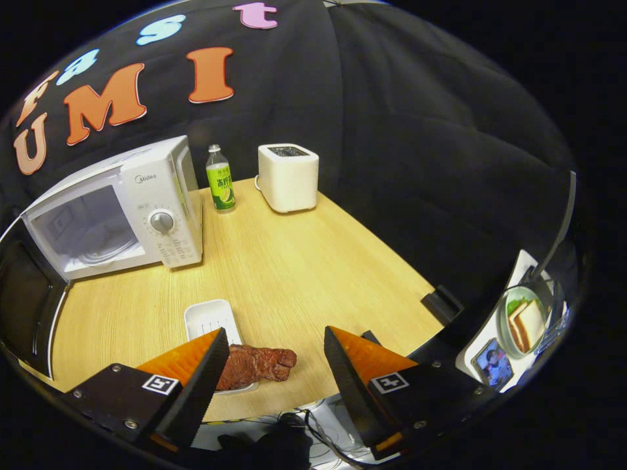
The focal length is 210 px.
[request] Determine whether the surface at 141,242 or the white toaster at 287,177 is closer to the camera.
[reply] The surface at 141,242 is closest.
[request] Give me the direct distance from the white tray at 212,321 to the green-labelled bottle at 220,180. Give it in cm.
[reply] ~40.6 cm
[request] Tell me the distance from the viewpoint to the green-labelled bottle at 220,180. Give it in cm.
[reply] Roughly 49.7 cm from the viewpoint.
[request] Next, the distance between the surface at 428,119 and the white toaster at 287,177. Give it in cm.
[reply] Approximately 57.8 cm.
